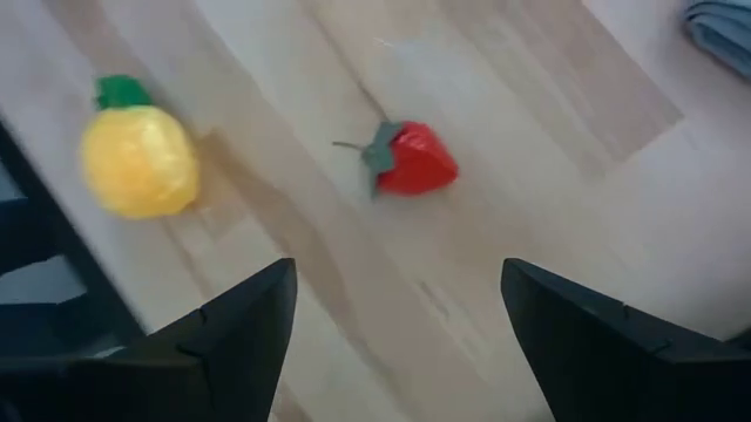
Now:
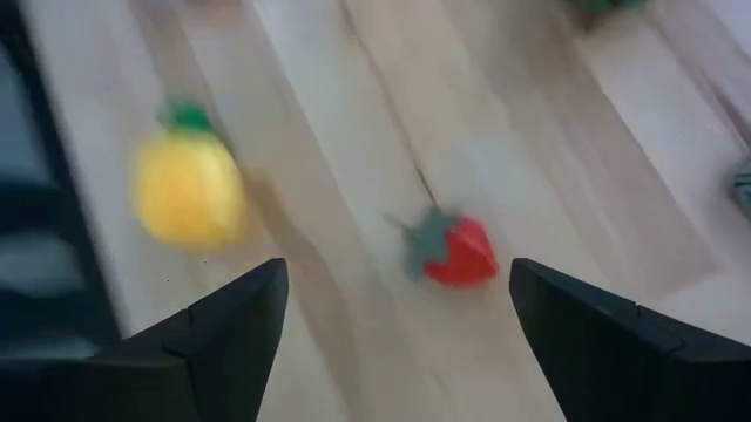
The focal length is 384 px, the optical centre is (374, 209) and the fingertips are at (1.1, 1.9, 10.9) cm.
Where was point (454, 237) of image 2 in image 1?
[400, 145]
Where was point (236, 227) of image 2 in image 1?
[196, 187]
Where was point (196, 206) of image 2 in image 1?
[150, 177]
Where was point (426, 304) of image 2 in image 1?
[396, 218]
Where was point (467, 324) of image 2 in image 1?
[439, 229]
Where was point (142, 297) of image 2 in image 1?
[137, 275]
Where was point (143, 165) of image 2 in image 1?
[85, 148]
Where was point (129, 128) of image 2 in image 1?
[71, 114]
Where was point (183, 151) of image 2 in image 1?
[121, 126]
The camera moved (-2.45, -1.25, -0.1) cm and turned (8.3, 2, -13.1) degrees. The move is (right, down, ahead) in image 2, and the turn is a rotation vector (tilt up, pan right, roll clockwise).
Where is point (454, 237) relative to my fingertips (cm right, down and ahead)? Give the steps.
In image 1: (400, 145)
Lens distortion: small
With the camera's turn undone = (400, 145) rotated by (-8.3, -2, 13.1) degrees = (394, 207)
Parallax in x = 394 − 454 = -60 px
Pixels from centre = 394 − 374 = 20 px
Depth = (focal length × move right − pixels from centre × move ahead) / parallax = (384 × (-2.45) − 20 × (-0.1)) / (-60) = (-940.8 − (-2)) / (-60) = -938.8 / (-60) = 15.6 cm
Right of the camera = (x − centre x) × depth / focal length = (454 − 374) × 15.6 / 384 = 3.2 cm
Down from the camera = (y − centre y) × depth / focal length = (237 − 209) × 15.6 / 384 = 1.1 cm
Offset = (right, down, depth) − fingertips = (3.2, 1.1, 15.6) − (1.1, 1.9, 10.9) = (2.1, -0.8, 4.7) cm
Between the fingers? no
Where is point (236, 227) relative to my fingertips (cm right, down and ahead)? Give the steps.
In image 1: (196, 187)
Lens distortion: small
With the camera's turn undone = (196, 187) rotated by (-8.3, -2, 13.1) degrees = (184, 200)
Parallax in x = 184 − 236 = -52 px
Pixels from centre = 184 − 374 = -190 px
Depth = (focal length × move right − pixels from centre × move ahead) / parallax = (384 × (-2.45) − (-190) × (-0.1)) / (-52) = (-940.8 − 19) / (-52) = -959.8 / (-52) = 18.5 cm
Right of the camera = (x − centre x) × depth / focal length = (236 − 374) × 18.5 / 384 = -6.6 cm
Down from the camera = (y − centre y) × depth / focal length = (227 − 209) × 18.5 / 384 = 0.9 cm
Offset = (right, down, depth) − fingertips = (-6.6, 0.9, 18.5) − (1.1, 1.9, 10.9) = (-7.7, -1.0, 7.6) cm
Between the fingers? no
